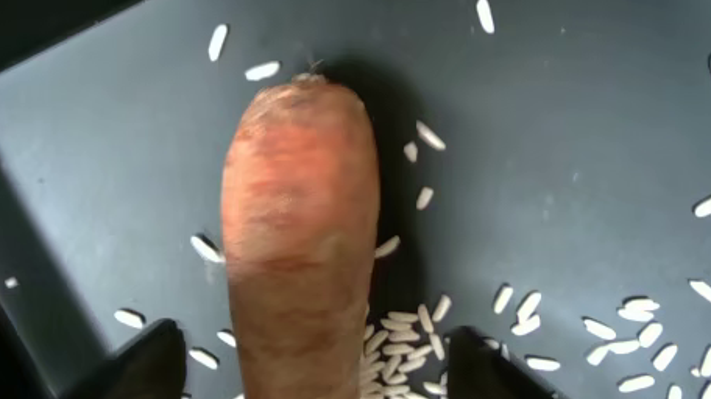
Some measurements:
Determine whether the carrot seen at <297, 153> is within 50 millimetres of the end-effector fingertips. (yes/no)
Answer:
Yes.
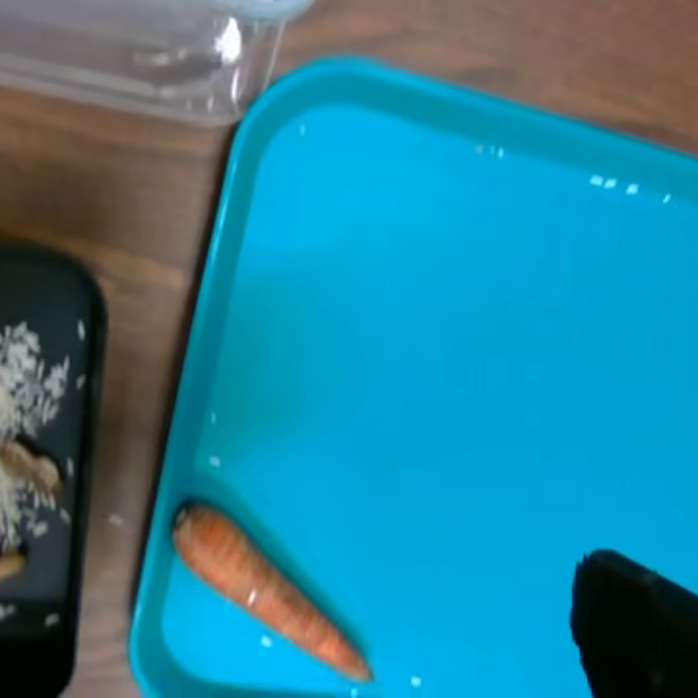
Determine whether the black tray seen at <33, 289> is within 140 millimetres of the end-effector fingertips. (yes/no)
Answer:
No.
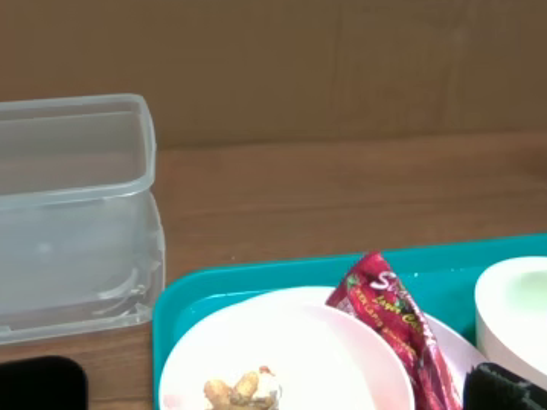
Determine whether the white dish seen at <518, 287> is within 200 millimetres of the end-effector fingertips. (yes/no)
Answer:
No.
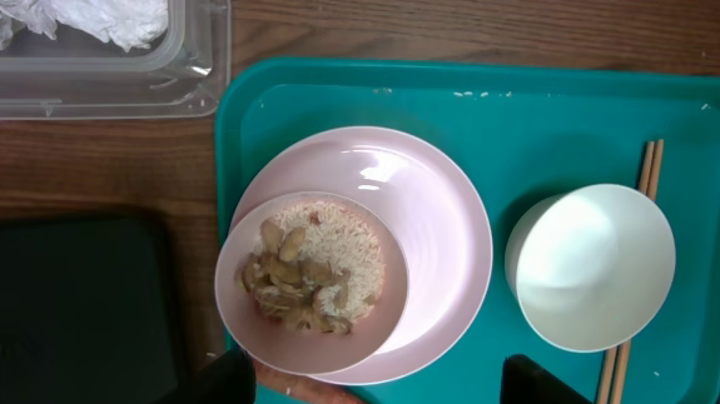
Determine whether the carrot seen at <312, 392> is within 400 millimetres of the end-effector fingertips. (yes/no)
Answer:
Yes.
